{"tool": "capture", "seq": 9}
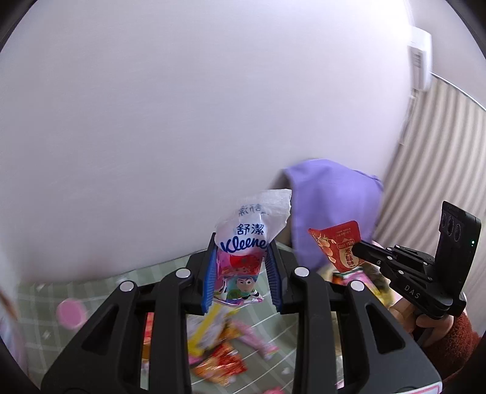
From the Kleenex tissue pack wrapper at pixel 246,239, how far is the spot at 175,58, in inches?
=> 8.3
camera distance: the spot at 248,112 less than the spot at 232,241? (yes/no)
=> no
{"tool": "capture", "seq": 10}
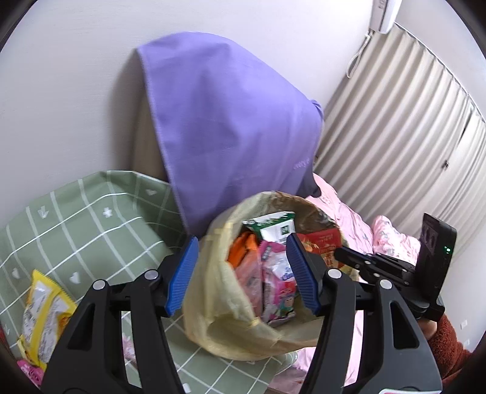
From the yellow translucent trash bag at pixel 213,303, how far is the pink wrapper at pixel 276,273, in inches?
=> 3.4
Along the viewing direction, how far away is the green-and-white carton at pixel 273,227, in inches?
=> 10.9
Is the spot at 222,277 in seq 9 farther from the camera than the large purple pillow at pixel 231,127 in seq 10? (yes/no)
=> no
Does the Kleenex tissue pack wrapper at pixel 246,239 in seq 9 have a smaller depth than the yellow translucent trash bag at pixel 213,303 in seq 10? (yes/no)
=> yes
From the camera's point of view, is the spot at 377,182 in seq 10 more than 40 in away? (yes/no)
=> yes
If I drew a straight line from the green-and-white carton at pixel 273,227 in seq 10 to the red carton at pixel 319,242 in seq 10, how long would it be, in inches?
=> 3.1
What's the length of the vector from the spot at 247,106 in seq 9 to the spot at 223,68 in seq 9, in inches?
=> 2.8
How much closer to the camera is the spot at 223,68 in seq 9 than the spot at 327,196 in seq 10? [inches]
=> 40.5
